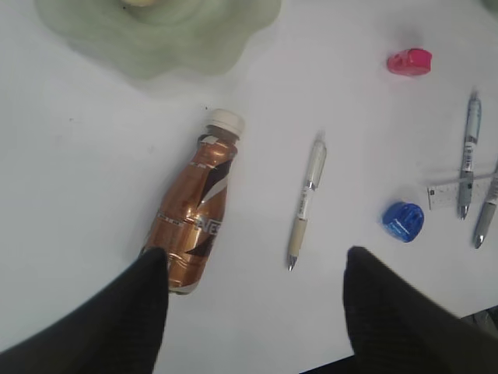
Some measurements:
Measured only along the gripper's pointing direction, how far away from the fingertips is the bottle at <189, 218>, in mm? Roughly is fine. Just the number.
184
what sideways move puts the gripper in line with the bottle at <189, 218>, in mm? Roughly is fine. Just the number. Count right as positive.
-54
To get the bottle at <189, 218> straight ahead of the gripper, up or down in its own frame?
down
